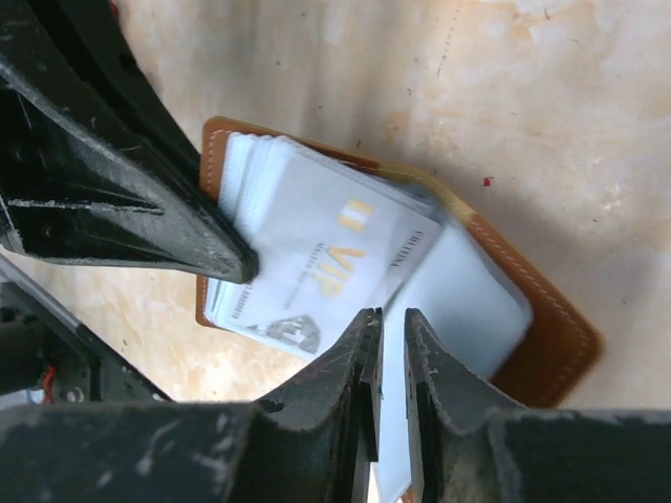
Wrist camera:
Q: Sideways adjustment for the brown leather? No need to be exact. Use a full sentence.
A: Lining my fingers up with the brown leather takes a sideways move of 51 mm right.
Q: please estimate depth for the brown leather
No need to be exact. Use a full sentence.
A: In camera coordinates, the brown leather has a depth of 140 mm.
